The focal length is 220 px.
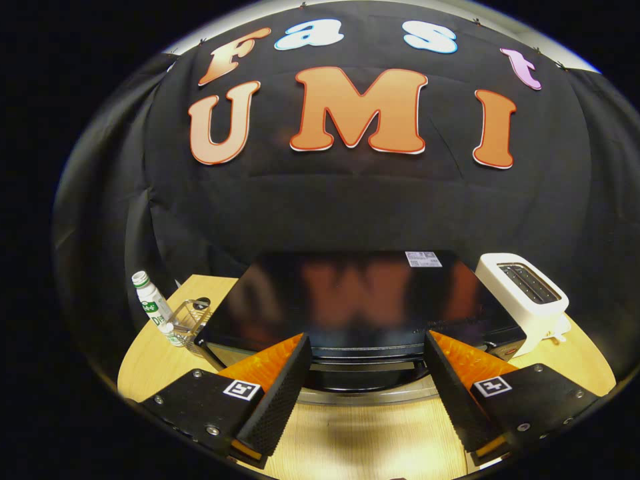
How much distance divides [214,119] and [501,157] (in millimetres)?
870

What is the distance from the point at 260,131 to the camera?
51.3 centimetres

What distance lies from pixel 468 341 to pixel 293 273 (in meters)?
0.214

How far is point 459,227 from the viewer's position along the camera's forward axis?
0.536 m

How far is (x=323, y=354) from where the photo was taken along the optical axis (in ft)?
0.488

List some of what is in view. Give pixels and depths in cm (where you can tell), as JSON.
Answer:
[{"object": "white two-slot toaster", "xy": [523, 293], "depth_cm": 20.7}, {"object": "pale metal strip", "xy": [365, 398], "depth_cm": 21.2}, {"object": "green-and-white label", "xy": [153, 306]}, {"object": "clear container", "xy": [188, 320]}, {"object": "black toaster oven", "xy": [351, 300], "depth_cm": 21.2}, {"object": "small white label", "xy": [423, 259], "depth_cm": 28.3}]

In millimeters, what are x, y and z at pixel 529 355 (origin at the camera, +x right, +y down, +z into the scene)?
(388, 262, 209)

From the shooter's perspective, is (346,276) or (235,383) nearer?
(235,383)

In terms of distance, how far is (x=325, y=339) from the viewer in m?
0.164

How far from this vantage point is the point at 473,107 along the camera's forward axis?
0.379 metres

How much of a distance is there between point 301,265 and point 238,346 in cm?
15.4

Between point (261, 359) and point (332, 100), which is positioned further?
point (332, 100)

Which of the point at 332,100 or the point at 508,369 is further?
the point at 332,100

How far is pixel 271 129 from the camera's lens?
0.507m

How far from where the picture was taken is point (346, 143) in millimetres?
491

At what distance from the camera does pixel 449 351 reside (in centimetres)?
9.4

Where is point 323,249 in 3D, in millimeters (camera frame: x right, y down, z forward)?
(8, 30, 639)

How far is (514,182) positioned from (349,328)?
2.227 ft
